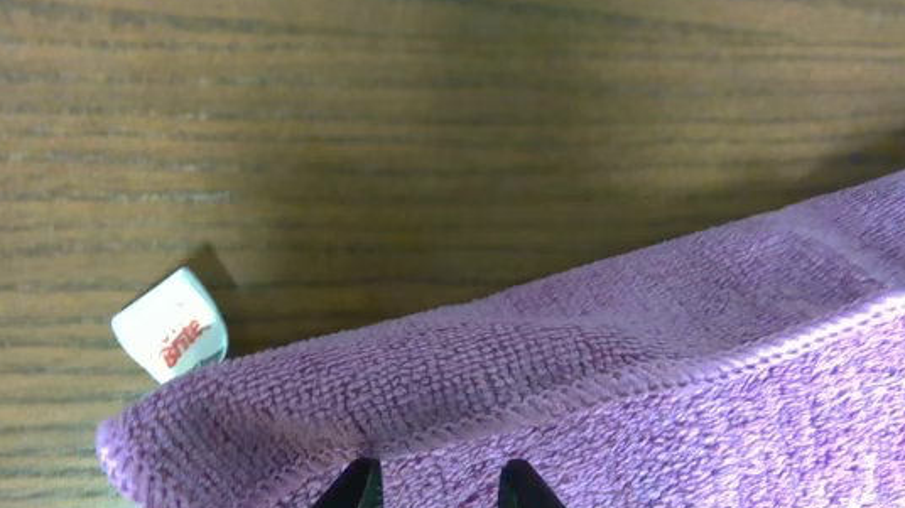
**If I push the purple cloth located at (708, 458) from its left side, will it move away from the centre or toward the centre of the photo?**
Away from the centre.

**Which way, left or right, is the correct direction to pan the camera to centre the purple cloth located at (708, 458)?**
Right.

